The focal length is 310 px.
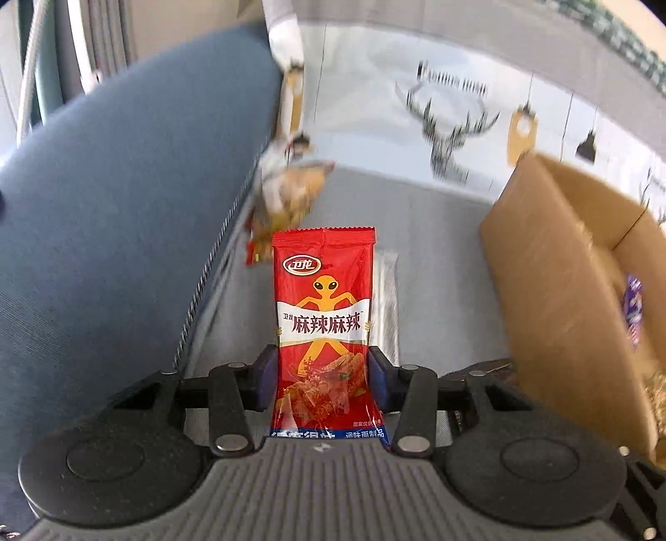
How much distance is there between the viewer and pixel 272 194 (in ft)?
0.906

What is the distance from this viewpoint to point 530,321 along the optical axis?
23.6 cm

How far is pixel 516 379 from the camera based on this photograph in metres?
0.240

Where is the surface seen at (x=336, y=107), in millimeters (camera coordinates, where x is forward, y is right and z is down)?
(450, 19, -278)

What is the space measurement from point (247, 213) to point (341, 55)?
1.055 ft

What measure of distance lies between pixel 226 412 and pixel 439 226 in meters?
0.339

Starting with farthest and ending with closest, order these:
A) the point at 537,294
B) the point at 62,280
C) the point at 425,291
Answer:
1. the point at 425,291
2. the point at 537,294
3. the point at 62,280

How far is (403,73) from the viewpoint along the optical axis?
0.416 m

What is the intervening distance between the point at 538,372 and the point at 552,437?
0.211 metres

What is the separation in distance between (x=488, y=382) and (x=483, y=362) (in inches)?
7.79

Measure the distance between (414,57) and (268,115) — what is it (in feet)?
0.905

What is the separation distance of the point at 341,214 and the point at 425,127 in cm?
25.2

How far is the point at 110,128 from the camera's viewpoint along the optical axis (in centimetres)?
14.3

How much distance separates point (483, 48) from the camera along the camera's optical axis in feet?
1.199

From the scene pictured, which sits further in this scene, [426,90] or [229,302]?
[426,90]

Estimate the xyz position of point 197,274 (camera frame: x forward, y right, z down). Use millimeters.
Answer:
(217, -95, -3)

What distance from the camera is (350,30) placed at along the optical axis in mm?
377

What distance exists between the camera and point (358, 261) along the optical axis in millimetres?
143

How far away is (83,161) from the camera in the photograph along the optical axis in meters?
0.122

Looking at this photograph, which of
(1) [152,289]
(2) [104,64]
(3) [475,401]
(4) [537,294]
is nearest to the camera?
(3) [475,401]

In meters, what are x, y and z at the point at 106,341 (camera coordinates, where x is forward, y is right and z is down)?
(0.116, -0.102, 0.030)

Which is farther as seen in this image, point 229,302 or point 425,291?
point 425,291

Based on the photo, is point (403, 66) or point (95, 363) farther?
point (403, 66)
